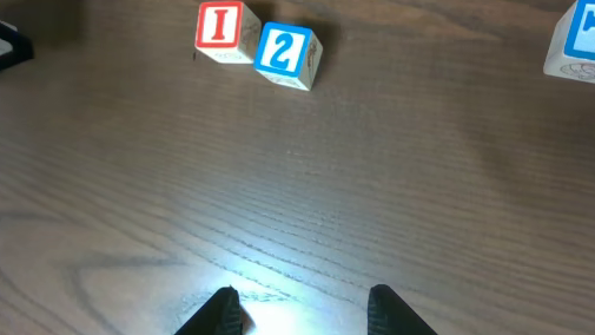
Query: The spot at 144,253 is how far from the camera (cm)?
Result: 27.8 cm
Query: What's the z-distance of the spot at 588,107 from the camera (cm)?
Result: 20.2 cm
Query: Need the farther of the spot at 185,8 and the spot at 526,192 from the camera.
Result: The spot at 185,8
Query: Are the camera and the spot at 110,215 separated by more than 70 cm?
Result: No
